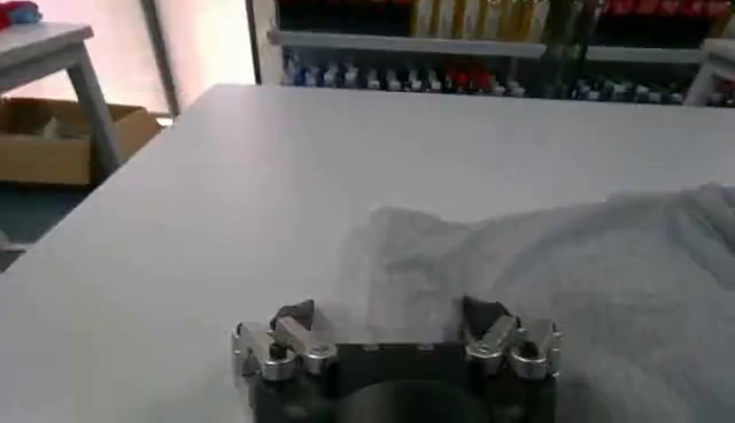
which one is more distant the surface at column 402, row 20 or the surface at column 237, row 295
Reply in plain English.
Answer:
Of the surface at column 402, row 20 and the surface at column 237, row 295, the one with the larger depth is the surface at column 402, row 20.
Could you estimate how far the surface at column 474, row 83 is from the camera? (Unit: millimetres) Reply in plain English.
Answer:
The image puts the surface at column 474, row 83 at a depth of 1289 mm.
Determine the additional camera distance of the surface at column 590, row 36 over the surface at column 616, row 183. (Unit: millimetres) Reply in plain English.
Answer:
Taking the surface at column 616, row 183 as the reference, the surface at column 590, row 36 is farther away by 722 mm.
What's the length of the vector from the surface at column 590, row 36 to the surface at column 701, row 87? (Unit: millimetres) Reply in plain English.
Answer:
The direct distance between the surface at column 590, row 36 and the surface at column 701, row 87 works out to 361 mm.
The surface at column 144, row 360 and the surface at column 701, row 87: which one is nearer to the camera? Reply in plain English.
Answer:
Of the surface at column 701, row 87 and the surface at column 144, row 360, the one nearer the lens is the surface at column 144, row 360.
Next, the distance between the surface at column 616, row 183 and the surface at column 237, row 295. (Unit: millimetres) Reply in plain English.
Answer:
A straight line from the surface at column 616, row 183 to the surface at column 237, row 295 would be 365 mm long.
